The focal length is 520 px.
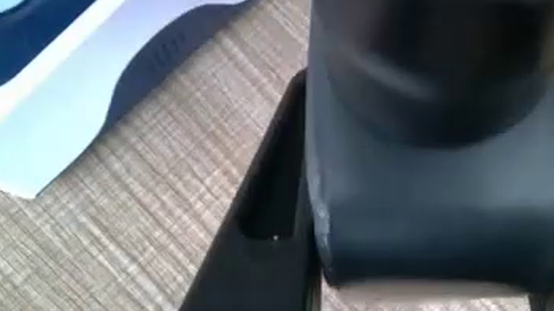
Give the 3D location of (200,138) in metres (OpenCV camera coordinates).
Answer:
(-0.023, -0.006, 0.169)

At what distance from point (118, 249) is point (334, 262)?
4.16 inches

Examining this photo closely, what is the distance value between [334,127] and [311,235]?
0.86 inches

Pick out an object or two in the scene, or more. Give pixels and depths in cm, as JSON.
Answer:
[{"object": "dark bottle", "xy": [437, 124], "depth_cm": 6.1}]

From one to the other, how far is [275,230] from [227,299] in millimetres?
14

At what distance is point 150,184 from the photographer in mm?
168

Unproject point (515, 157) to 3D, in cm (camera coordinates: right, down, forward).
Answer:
(3.2, 0.0, 6.8)

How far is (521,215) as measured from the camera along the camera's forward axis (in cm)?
6.8

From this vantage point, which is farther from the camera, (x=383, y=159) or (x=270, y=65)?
(x=270, y=65)

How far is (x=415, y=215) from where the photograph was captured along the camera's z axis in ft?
0.230

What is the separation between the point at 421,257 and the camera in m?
0.073

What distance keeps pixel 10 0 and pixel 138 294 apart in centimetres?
9.1

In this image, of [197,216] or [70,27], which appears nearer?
[70,27]

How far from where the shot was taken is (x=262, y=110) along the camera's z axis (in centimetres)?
17.1

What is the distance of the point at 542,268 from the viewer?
0.072 meters

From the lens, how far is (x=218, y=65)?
17.1cm

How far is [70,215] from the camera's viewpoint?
0.166 metres

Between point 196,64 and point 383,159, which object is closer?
point 383,159
